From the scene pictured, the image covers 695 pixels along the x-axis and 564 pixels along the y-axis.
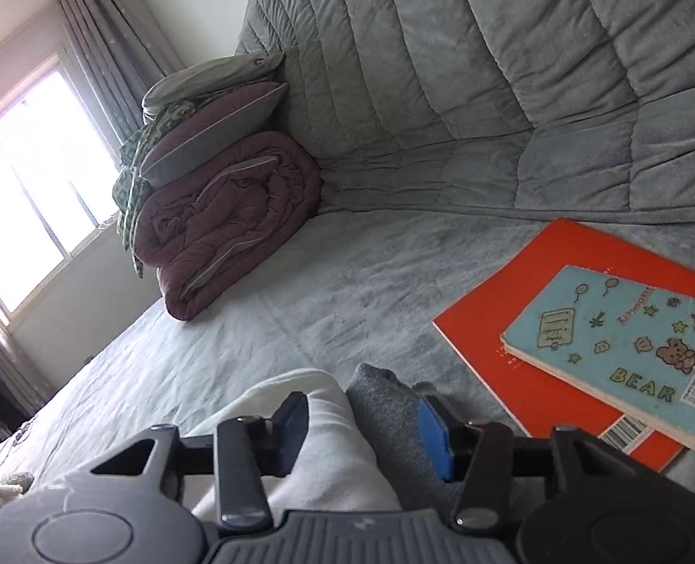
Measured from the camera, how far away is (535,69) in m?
0.325

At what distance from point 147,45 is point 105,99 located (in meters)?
0.462

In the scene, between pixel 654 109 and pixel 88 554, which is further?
pixel 654 109

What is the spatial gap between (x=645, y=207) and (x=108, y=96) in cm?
269.4

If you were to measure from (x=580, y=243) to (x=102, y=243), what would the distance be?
8.894 feet

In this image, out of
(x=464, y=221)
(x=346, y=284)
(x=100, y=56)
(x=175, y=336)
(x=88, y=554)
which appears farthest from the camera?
(x=100, y=56)

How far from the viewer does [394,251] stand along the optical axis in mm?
508

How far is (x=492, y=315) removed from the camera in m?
0.306

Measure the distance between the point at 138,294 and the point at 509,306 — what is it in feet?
8.469

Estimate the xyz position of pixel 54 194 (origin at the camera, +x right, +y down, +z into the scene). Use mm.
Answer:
(-2054, -646, 2198)

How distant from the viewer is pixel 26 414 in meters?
1.998

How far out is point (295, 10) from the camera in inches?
29.00

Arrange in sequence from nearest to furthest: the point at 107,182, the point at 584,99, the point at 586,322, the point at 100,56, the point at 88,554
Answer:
1. the point at 88,554
2. the point at 586,322
3. the point at 584,99
4. the point at 100,56
5. the point at 107,182

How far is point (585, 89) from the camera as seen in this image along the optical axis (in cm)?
28.9

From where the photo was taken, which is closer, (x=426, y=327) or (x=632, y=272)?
(x=632, y=272)

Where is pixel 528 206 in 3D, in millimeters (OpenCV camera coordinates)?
(187, -81, 380)

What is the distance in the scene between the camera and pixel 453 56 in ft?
1.345

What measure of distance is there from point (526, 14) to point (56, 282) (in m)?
2.862

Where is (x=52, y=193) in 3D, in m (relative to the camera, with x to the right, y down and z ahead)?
(-2.066, -0.655, 2.191)

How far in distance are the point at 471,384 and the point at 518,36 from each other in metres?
0.333

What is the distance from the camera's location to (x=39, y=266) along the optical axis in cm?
220.8

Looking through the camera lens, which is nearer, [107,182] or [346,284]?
[346,284]

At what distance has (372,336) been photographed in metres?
0.392
